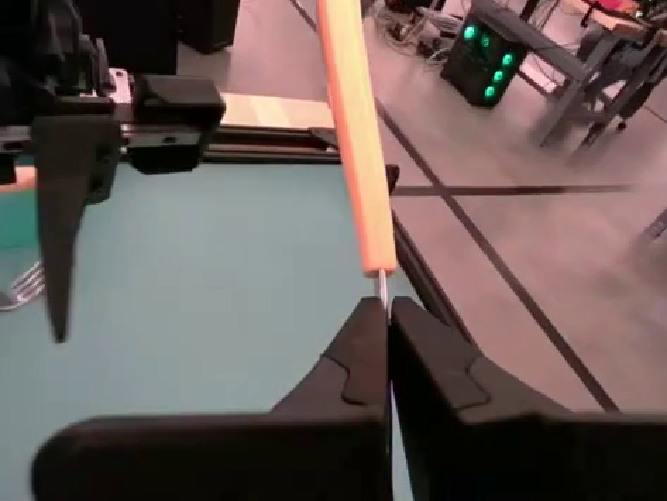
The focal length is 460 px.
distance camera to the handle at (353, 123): 4.4in
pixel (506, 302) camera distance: 74.6in
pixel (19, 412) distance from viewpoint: 12.7in
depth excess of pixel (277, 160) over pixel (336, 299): 5.7in
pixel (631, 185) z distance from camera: 124.5in
